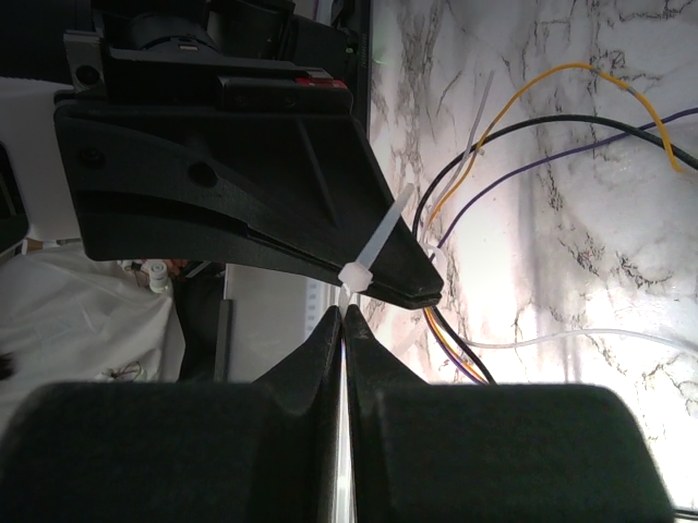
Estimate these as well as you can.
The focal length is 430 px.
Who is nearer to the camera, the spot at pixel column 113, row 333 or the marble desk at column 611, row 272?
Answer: The marble desk at column 611, row 272.
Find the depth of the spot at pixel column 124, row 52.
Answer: 127 mm.
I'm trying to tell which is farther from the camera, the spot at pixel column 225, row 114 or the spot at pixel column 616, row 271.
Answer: The spot at pixel column 616, row 271.
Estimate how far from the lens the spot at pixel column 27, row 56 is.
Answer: 168 mm.
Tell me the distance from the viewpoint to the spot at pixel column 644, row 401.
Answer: 154 mm.
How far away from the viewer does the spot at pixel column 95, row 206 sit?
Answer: 135 mm.
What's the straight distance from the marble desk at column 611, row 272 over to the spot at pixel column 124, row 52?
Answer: 189 mm.
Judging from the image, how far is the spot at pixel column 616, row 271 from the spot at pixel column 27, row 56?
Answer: 248 mm.
